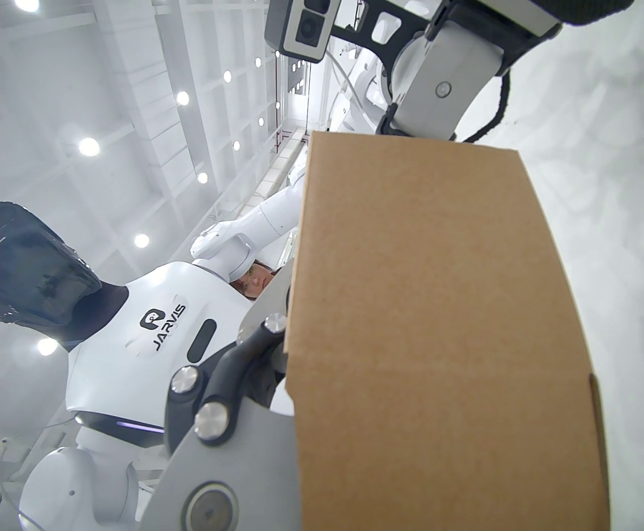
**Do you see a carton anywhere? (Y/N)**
Y

